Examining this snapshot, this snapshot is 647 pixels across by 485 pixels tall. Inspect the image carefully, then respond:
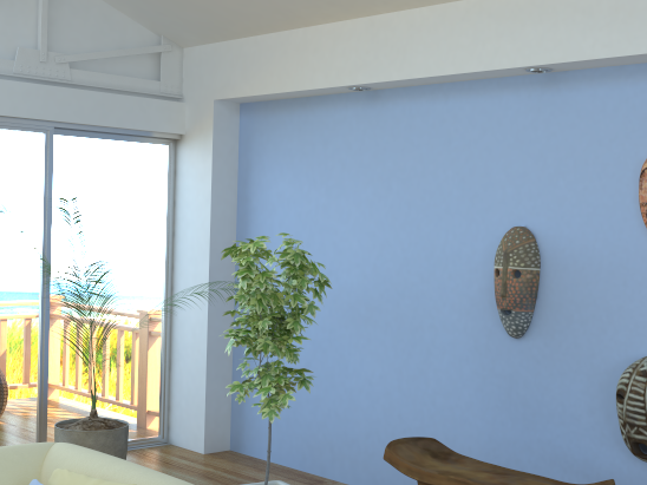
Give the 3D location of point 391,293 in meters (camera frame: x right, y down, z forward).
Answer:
(0.37, 0.27, 5.62)

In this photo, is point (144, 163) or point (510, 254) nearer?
point (510, 254)

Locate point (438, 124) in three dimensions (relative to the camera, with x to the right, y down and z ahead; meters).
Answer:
(0.59, -0.61, 5.38)

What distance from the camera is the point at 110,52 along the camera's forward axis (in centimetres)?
642

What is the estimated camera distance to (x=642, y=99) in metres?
4.49

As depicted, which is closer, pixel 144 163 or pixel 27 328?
pixel 27 328

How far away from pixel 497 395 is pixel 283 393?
3.53ft

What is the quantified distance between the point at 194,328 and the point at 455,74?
2541 mm

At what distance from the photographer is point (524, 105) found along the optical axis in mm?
4971

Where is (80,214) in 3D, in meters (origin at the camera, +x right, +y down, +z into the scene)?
(-1.46, -0.17, 6.42)

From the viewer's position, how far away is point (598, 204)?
4.65 metres

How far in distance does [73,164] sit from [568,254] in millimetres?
3119

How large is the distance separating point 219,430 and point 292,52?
2.40 meters

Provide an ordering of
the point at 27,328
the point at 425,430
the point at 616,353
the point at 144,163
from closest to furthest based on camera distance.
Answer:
1. the point at 616,353
2. the point at 425,430
3. the point at 27,328
4. the point at 144,163

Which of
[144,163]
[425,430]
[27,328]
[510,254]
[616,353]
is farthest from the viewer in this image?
[144,163]

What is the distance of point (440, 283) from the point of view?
5357 millimetres

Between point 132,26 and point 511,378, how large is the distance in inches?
130

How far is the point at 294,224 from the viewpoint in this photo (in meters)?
6.23

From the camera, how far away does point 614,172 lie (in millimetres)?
4589

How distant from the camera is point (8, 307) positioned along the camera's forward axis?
239 inches

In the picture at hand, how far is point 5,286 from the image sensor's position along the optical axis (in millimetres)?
6064

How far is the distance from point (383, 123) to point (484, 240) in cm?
96

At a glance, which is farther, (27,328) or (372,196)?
(27,328)
